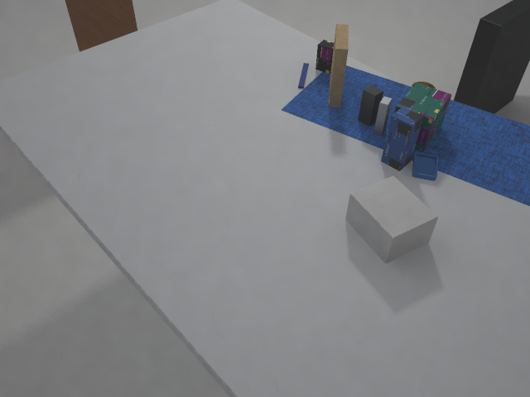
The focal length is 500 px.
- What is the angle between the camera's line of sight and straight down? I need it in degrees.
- 45 deg.
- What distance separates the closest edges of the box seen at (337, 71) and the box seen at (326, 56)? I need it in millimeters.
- 32 millimeters.
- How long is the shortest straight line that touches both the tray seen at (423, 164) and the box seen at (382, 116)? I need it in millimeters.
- 93 millimeters.
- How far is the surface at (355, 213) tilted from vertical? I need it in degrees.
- 0 deg.
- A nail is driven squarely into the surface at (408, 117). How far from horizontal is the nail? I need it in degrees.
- 90 deg.
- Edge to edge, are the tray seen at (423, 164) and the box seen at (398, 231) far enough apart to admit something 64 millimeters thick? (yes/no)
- Yes.
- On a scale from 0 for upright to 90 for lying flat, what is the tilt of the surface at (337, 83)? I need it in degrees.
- 0 deg.
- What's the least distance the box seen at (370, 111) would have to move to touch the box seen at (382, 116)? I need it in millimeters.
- 14 millimeters.
